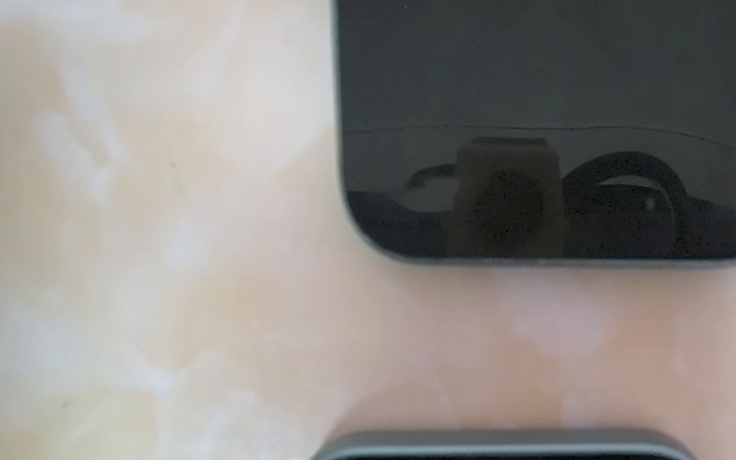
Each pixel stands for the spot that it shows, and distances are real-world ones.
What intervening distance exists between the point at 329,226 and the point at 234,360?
25mm

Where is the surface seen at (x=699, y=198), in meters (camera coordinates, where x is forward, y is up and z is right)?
(0.062, 0.005, 0.044)

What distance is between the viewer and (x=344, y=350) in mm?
83

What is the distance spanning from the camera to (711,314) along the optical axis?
6.9 cm

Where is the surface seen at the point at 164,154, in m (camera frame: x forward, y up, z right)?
(0.087, 0.010, -0.028)

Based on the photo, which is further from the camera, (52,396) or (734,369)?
(52,396)

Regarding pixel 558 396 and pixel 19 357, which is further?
pixel 19 357

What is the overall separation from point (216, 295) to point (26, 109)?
0.036m

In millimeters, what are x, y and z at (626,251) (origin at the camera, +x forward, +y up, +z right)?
(65, -2, 36)

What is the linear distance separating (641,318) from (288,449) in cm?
6.0

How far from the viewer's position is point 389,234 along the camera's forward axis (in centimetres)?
7.3

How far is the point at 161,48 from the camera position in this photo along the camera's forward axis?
0.284ft

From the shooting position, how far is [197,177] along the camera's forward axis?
0.087 meters

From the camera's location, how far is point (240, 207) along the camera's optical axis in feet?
0.280

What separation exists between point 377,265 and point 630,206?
3.8 centimetres

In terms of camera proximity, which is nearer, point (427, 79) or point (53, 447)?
point (427, 79)

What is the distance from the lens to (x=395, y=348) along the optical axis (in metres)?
0.081

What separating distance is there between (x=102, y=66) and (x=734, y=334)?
101mm

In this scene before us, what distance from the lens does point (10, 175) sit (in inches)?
3.67

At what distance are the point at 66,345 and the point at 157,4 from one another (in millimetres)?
50

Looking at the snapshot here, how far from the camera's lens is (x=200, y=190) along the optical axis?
87 millimetres
